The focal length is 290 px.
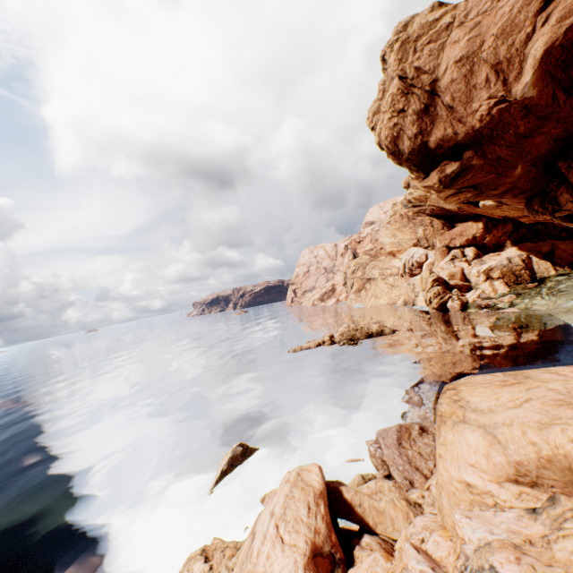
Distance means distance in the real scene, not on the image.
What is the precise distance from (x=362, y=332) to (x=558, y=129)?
3102cm

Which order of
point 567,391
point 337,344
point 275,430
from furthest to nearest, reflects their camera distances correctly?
point 337,344 → point 275,430 → point 567,391

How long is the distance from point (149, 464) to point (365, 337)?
108 feet

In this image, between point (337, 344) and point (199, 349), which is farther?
point (199, 349)

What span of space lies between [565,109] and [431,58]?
11378 mm

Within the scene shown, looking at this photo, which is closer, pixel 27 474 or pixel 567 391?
pixel 567 391

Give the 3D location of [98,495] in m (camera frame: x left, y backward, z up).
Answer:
(11.80, -18.03, -13.16)

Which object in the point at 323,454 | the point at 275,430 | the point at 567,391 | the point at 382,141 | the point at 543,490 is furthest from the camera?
the point at 382,141

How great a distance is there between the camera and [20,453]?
26844mm

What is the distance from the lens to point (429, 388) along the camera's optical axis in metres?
23.9

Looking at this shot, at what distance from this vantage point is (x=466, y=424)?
531 centimetres

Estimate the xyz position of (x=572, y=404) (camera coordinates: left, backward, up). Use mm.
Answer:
(-4376, -4383, -1801)

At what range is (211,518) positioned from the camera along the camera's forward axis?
14305mm

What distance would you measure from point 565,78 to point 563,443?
27.6m

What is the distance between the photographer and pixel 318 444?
18859mm

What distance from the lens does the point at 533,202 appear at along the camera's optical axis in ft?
103

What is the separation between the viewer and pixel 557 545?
3578mm

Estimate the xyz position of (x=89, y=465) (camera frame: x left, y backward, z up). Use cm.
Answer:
(1515, -2198, -1371)

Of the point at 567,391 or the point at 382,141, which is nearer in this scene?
the point at 567,391

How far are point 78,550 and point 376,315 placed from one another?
59006 mm

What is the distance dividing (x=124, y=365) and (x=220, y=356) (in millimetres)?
26362

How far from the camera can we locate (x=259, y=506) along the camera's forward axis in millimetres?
14516

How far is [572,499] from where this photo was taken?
3.97m
